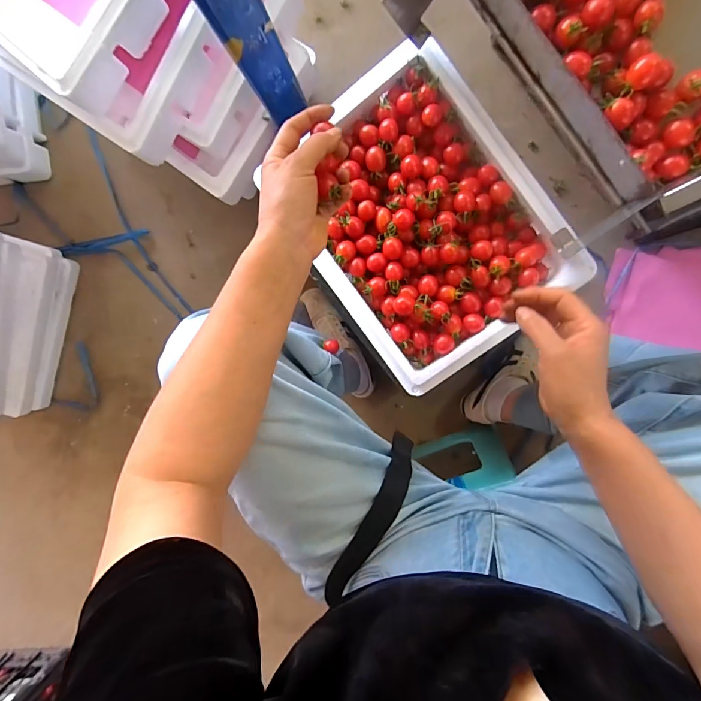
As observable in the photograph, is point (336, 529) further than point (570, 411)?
Yes

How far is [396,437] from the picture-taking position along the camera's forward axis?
50.5 cm

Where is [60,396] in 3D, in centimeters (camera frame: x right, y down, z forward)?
(-67.0, 10.7, 88.1)

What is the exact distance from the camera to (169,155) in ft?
1.948

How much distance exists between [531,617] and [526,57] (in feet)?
1.595

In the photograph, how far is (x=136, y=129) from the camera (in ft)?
1.659

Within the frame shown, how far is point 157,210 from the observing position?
2.638ft

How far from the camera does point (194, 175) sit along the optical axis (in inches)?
24.11

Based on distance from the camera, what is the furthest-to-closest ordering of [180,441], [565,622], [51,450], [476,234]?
[51,450]
[476,234]
[180,441]
[565,622]

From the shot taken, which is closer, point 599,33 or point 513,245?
point 599,33

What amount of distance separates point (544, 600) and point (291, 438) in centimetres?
24.5

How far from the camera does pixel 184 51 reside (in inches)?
19.33

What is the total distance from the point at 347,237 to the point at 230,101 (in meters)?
0.286

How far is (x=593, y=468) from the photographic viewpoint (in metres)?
0.333

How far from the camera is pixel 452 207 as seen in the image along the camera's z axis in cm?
45.0

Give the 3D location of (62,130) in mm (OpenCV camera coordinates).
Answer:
(-612, -468, 811)

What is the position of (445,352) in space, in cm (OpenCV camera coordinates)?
(11.6, 0.3, 46.7)

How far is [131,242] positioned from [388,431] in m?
0.686

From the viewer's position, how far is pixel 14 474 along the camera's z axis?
892 millimetres

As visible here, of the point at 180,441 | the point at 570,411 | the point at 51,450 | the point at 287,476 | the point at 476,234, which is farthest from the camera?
the point at 51,450

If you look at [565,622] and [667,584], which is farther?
[667,584]

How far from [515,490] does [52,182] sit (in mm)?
1082

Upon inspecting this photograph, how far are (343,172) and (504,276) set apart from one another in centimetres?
22.8
